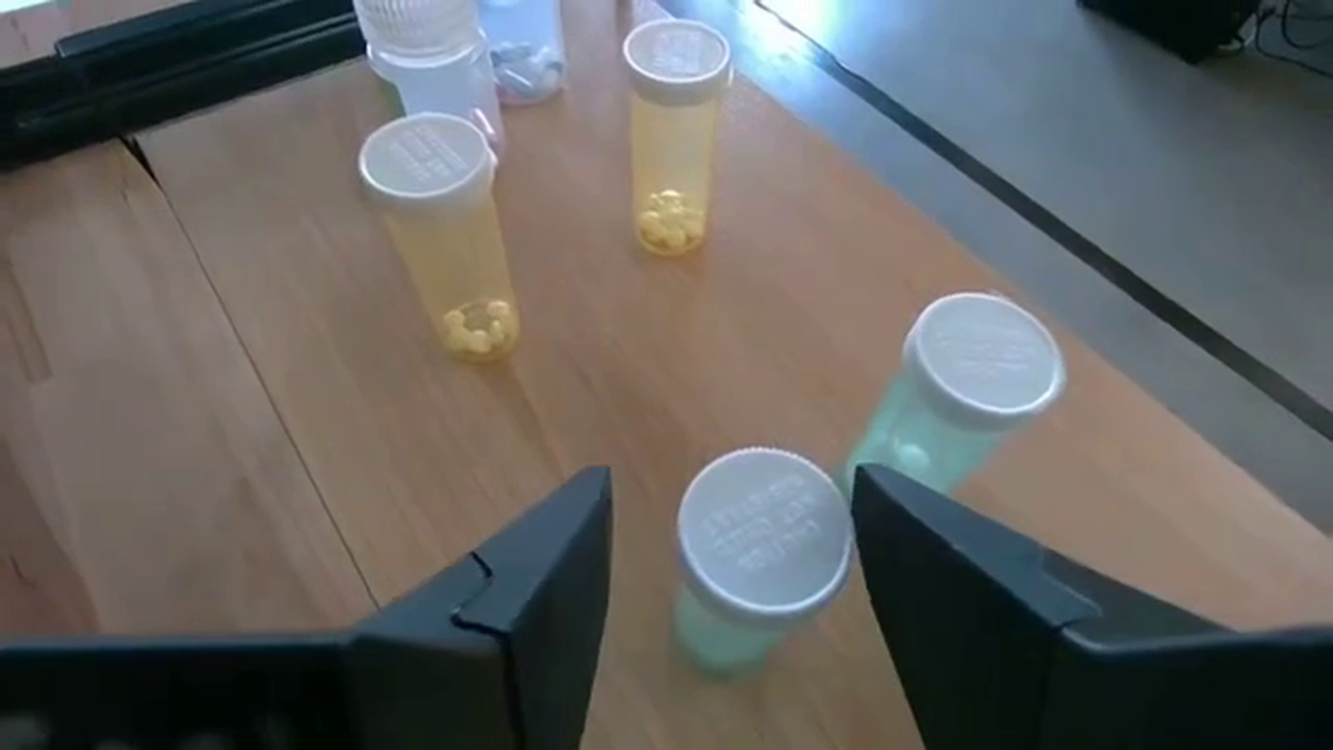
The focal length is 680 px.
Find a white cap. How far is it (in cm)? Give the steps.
Pixel: (765, 513)
Edges: (764, 448), (764, 621)
Size in the image = 621 - 448 = 173 px
True size ≈ 2.5 cm
Depth = focal length · true size / size in the image = 680 · 2.5 / 173 = 9.8 cm
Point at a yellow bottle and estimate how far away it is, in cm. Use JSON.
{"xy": [428, 159], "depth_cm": 14.1}
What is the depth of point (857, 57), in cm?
209.4
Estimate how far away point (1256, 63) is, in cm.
218.1
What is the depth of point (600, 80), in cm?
26.1
